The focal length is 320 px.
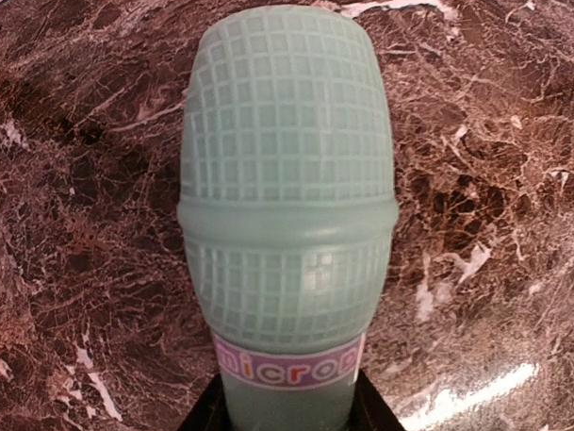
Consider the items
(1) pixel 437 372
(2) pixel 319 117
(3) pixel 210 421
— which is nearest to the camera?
(2) pixel 319 117

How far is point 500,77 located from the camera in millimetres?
128

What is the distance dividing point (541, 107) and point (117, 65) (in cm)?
21.4

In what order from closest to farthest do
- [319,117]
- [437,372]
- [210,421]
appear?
[319,117], [210,421], [437,372]

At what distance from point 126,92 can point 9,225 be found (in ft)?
0.298

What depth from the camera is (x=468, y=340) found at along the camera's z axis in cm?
12.0

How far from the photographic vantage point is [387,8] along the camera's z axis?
0.424 feet

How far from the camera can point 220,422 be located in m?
0.071

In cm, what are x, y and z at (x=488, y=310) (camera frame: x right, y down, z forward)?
(9.0, 4.2, 12.1)

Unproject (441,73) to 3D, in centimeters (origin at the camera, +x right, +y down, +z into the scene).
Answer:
(7.1, -6.5, 12.7)

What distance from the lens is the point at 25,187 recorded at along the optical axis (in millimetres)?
122

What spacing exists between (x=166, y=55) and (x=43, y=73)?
2.95 inches

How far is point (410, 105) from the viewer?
126mm

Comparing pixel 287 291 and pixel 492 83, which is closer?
pixel 287 291

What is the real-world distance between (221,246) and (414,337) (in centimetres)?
10.6

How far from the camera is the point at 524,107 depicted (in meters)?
0.127

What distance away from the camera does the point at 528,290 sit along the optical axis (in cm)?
12.1

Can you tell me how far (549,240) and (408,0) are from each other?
0.452 ft

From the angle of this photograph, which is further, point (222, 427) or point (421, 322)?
point (421, 322)

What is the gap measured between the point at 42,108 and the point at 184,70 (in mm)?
79

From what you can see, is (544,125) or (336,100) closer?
(336,100)

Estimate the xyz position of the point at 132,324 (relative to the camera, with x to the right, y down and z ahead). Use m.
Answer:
(-0.064, 0.046, 0.119)

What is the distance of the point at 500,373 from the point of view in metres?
0.119
